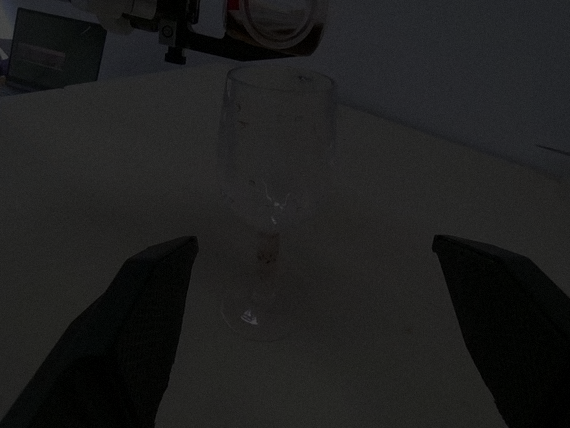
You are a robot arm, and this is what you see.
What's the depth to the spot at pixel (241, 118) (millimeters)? The spot at pixel (241, 118) is at a depth of 174 mm.
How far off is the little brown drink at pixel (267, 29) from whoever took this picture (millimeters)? The camera sees the little brown drink at pixel (267, 29) at a depth of 199 mm.
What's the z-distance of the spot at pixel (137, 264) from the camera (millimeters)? The depth of the spot at pixel (137, 264) is 74 mm.
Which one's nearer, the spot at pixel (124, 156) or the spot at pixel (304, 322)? The nearer to the camera, of the spot at pixel (124, 156) and the spot at pixel (304, 322), is the spot at pixel (304, 322).
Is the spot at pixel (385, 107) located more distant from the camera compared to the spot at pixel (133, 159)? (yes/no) yes
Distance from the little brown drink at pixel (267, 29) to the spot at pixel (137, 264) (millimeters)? Between the spot at pixel (137, 264) and the little brown drink at pixel (267, 29), the distance is 173 mm.
